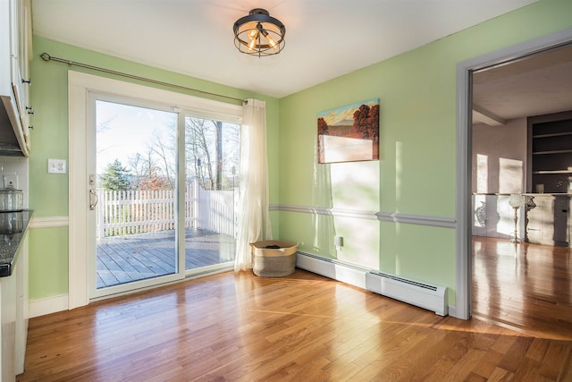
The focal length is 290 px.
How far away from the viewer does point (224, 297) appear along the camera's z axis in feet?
9.21

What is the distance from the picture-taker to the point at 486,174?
632 centimetres

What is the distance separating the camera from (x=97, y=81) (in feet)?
8.82

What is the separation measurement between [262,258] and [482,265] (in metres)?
3.01

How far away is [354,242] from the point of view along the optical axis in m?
3.21

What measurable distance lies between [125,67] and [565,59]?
4492 mm

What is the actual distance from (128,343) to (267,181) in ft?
7.82

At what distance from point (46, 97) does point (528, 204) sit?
7.25 m

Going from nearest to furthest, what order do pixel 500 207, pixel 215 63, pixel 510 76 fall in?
pixel 215 63 < pixel 510 76 < pixel 500 207

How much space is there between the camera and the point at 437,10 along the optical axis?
81.4 inches

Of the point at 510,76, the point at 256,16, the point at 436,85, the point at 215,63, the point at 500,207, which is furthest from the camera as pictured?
the point at 500,207

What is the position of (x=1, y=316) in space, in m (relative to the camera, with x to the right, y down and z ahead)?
(-0.84, 0.37, 0.84)

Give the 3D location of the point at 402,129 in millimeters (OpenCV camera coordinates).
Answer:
(1114, -589, 2738)

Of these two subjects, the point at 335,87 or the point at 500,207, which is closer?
the point at 335,87

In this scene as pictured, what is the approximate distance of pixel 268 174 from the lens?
4008 millimetres

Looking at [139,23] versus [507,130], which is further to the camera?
[507,130]

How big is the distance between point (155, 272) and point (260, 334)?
1.62 metres

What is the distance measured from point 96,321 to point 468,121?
3.43 metres

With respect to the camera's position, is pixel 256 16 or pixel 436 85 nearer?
pixel 256 16

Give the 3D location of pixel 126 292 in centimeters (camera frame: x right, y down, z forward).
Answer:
(-161, 102, 288)

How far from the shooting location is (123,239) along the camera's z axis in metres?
2.94

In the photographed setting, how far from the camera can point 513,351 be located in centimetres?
188

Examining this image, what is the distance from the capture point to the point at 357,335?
2096mm
